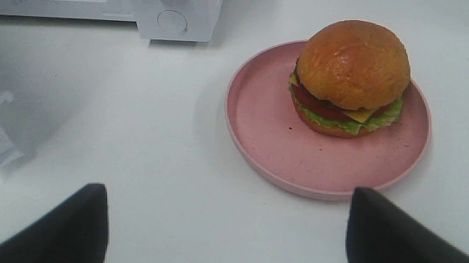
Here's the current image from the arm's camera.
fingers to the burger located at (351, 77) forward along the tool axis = 259 mm
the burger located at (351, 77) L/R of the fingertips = right
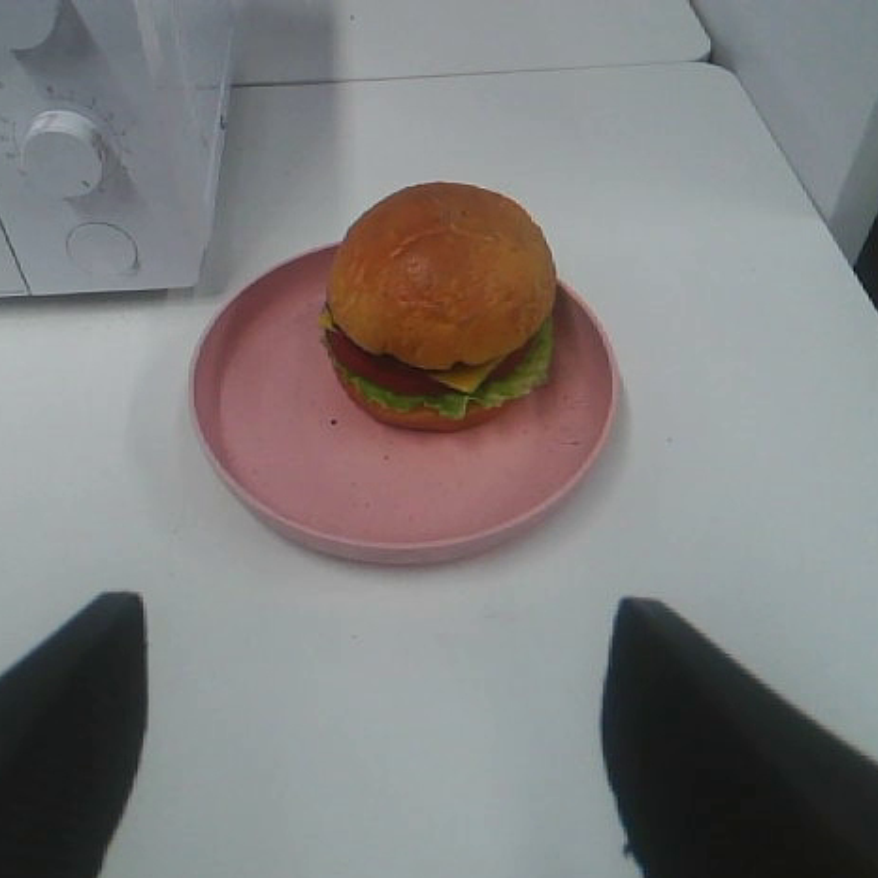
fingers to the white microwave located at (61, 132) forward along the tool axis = 334 mm
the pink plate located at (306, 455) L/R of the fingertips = left
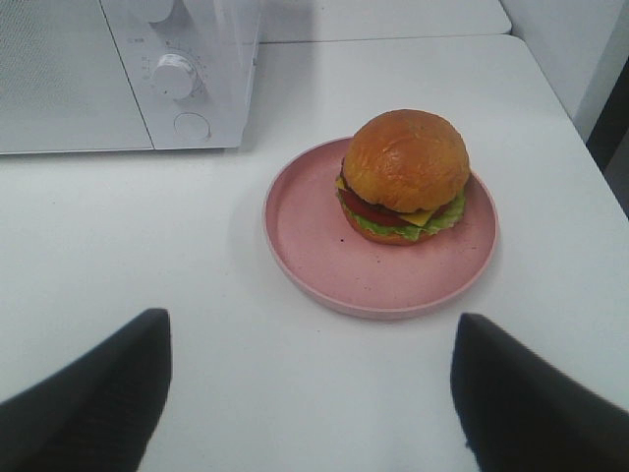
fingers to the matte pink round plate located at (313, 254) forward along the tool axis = 298 mm
